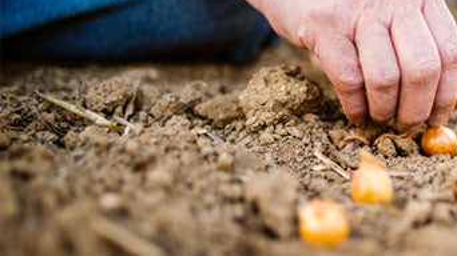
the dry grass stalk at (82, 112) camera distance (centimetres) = 54.5
